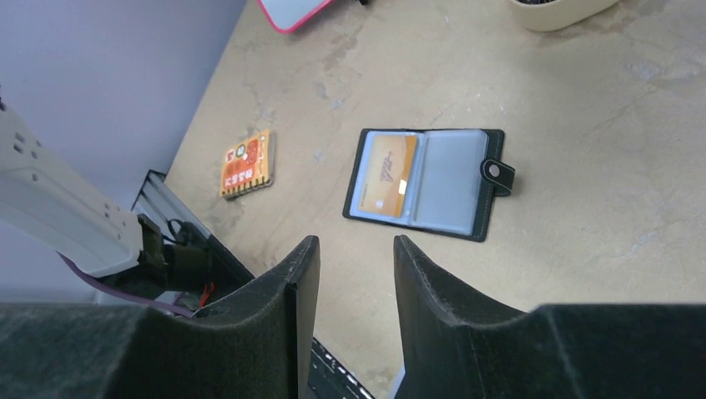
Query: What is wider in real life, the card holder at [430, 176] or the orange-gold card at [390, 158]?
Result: The card holder
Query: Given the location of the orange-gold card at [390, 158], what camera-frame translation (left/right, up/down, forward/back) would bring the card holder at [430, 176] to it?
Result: Left by 3.5 centimetres, then up by 2.2 centimetres, then forward by 3.0 centimetres
